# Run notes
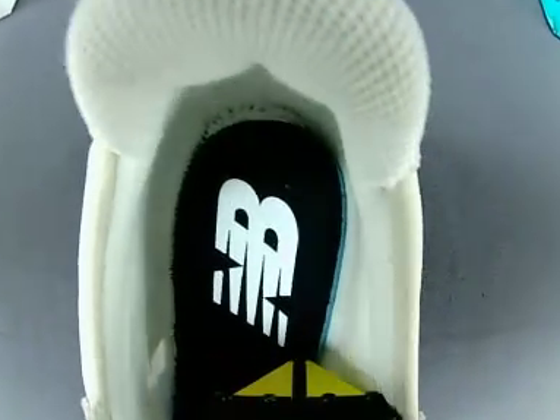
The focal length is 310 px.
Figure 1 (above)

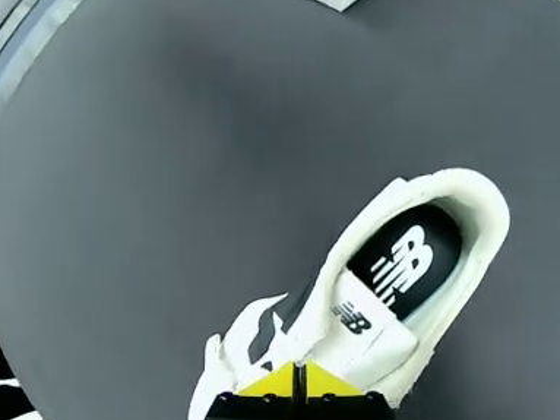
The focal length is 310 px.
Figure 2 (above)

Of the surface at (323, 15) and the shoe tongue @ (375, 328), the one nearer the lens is the shoe tongue @ (375, 328).
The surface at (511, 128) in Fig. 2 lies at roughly 22.4 cm from the camera.
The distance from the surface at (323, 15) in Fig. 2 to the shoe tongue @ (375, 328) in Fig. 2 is 30.1 cm.
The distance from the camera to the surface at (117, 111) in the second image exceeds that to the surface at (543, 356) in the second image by 12.8 cm.
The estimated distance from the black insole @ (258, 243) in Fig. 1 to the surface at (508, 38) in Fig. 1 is 21.0 cm.
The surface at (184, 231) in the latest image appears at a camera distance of 27.1 cm.
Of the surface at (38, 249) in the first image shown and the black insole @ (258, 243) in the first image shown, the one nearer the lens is the black insole @ (258, 243) in the first image shown.
